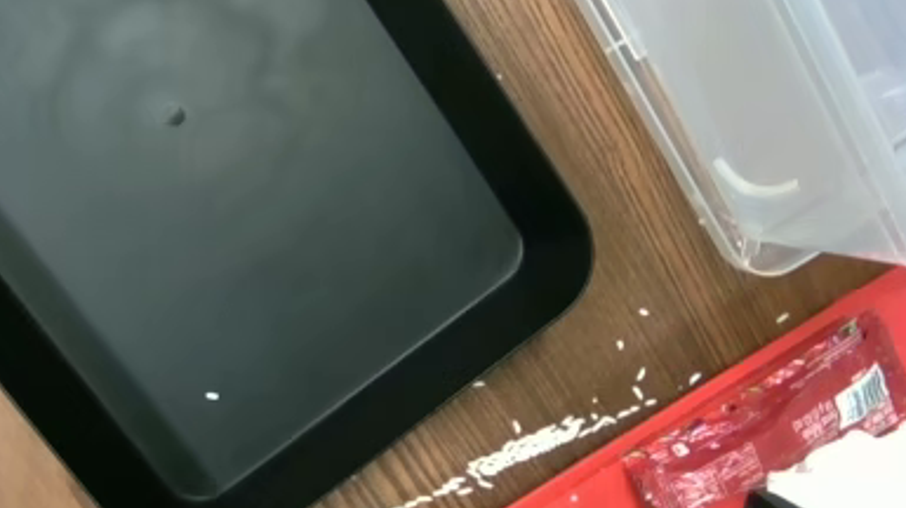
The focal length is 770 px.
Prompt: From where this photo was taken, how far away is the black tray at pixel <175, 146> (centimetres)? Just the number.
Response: 28

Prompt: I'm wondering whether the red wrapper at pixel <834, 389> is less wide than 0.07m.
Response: yep

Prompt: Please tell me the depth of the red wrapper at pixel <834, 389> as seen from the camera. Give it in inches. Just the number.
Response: 13

